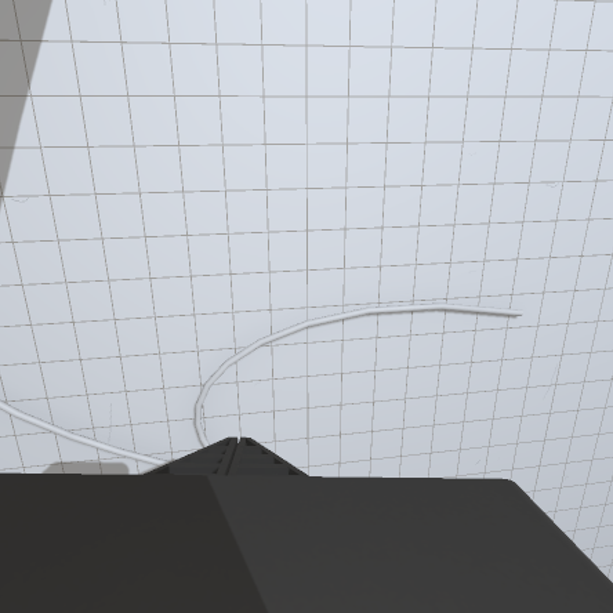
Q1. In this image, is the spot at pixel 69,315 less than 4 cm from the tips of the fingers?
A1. No.

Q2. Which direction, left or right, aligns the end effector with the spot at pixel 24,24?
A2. left

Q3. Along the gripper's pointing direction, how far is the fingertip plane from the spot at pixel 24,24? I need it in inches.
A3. 2.5

